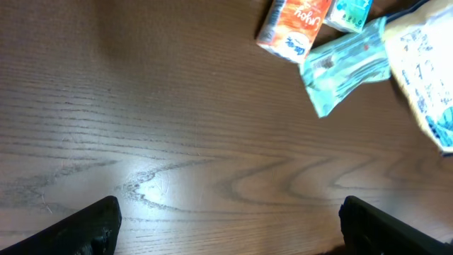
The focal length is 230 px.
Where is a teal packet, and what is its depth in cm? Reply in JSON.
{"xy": [347, 63], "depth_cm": 26.3}
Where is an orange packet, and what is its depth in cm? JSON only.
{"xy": [290, 29], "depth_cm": 22.0}
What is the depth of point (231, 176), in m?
0.29
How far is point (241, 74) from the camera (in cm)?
25.0
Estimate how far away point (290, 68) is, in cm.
27.2
